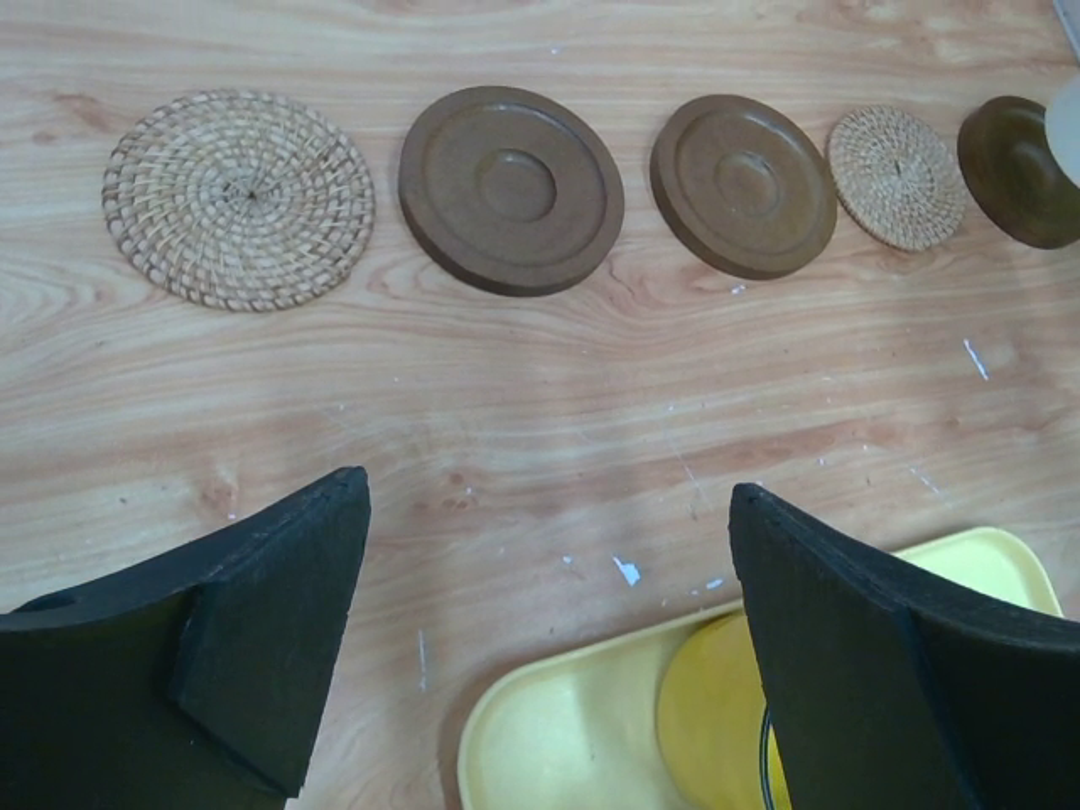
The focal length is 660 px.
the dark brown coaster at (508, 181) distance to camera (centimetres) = 31.6
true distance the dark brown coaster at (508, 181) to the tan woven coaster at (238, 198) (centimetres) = 12.1
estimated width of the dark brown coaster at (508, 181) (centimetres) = 10.9
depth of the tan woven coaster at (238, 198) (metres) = 0.281
